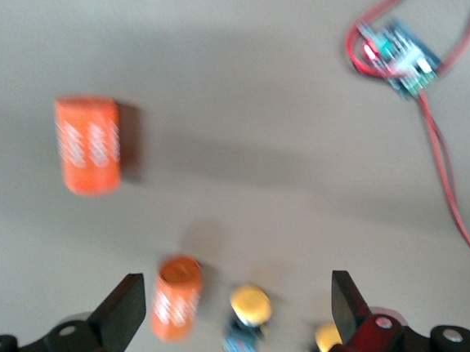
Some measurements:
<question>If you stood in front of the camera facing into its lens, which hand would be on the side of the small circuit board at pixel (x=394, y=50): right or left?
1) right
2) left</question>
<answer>2) left</answer>
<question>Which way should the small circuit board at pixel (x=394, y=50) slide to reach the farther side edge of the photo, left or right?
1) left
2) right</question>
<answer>1) left</answer>
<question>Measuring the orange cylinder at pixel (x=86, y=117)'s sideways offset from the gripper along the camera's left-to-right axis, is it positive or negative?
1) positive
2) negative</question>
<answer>2) negative</answer>
